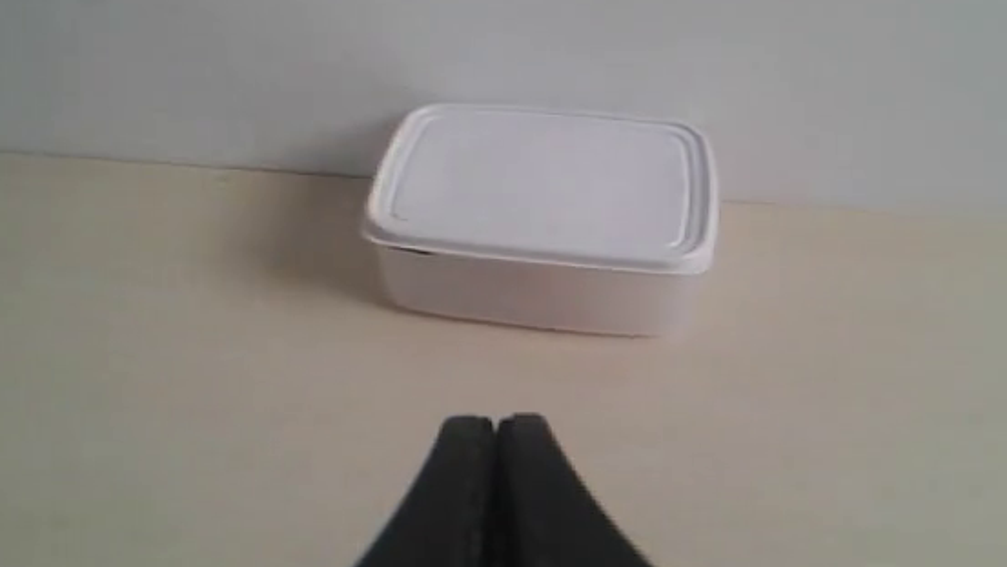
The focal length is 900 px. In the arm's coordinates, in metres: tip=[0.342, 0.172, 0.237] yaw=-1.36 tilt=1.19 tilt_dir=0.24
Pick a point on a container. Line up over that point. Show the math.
Container: pixel (543, 212)
Going straight down, the gripper lands: below the picture
Gap right in the picture ~ 0.022 m
Gap up in the picture ~ 0.307 m
Picture right, in the arm's axes = (cos(yaw), sin(yaw)) = (cos(-1.36), sin(-1.36)) = (0.209, -0.978)
Picture up, in the arm's axes = (-sin(yaw), cos(yaw)) = (0.978, 0.209)
Move = gap right * picture right + gap up * picture up = 0.022 * (0.209, -0.978) + 0.307 * (0.978, 0.209) = (0.305, 0.043) m
Target = tip + move = (0.342, 0.172) + (0.305, 0.043) = (0.647, 0.215) m
Distance to move = sqrt(0.305**2 + 0.043**2) = 0.308 m
Already lined up (within 0.02 m)? 0.308 >= 0.02, so no
